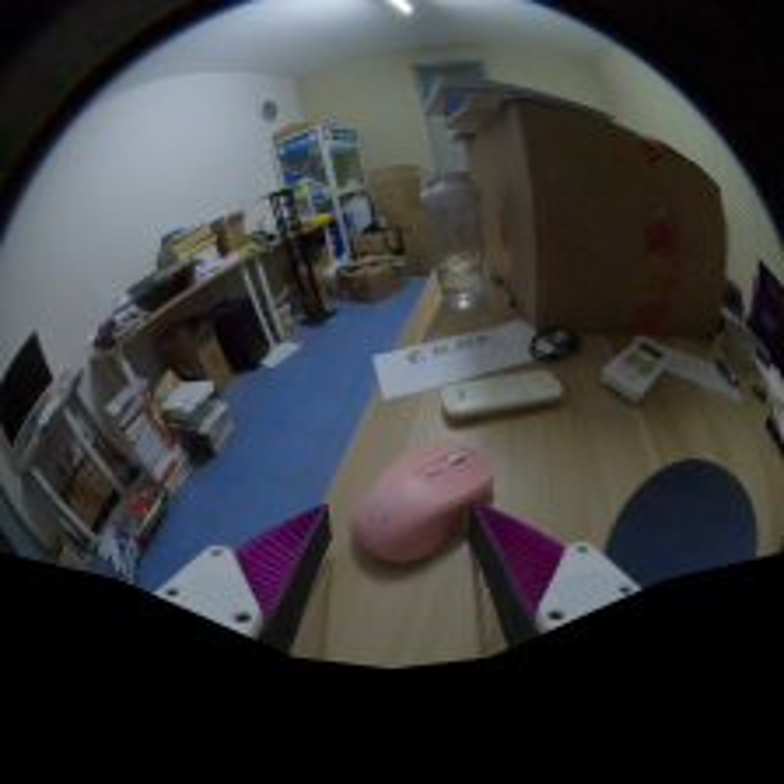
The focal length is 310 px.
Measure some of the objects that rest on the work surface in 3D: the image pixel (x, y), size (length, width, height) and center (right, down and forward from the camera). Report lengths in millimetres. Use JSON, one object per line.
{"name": "pink computer mouse", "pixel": [421, 498], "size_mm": [96, 55, 44], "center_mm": [21, 75, 195]}

